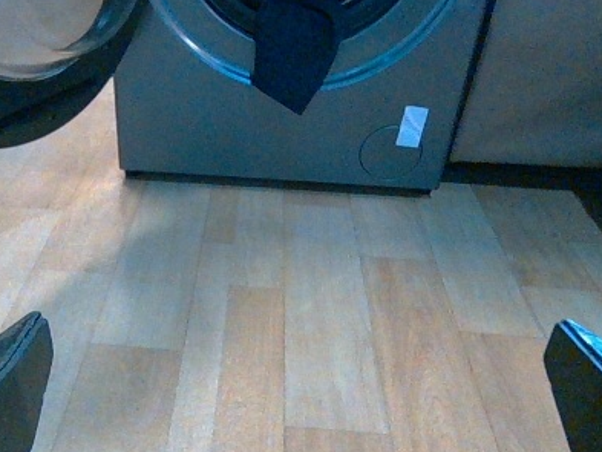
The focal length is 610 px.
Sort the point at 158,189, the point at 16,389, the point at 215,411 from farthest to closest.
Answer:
the point at 158,189 → the point at 215,411 → the point at 16,389

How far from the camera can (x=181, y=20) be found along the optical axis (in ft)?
3.191

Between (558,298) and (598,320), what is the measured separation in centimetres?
6.6

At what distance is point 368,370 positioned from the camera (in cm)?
85.8

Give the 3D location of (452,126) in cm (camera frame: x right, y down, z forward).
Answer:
(26.4, -17.6, 110.6)

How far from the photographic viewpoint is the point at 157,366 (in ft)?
2.659

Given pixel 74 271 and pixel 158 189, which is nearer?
pixel 74 271

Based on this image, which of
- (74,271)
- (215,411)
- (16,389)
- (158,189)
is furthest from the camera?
(158,189)

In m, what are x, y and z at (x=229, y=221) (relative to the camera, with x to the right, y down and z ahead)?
(-0.131, -0.009, 1.094)

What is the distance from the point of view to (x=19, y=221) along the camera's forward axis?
1026mm

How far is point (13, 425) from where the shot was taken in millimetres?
85

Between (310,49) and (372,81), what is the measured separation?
4.93 inches

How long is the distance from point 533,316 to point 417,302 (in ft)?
0.594

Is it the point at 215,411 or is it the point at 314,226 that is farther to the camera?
the point at 314,226

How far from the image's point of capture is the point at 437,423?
0.795 meters

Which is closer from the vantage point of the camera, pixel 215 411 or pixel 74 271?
pixel 215 411

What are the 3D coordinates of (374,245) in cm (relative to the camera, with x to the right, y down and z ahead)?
(12.6, 3.4, 108.8)

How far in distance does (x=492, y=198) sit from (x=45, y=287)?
2.826 ft

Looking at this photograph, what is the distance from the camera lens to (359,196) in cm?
120.3

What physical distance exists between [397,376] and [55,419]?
0.451 metres

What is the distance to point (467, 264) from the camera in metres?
1.080

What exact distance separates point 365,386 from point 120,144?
620 millimetres

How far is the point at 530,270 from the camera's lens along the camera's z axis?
3.557 feet
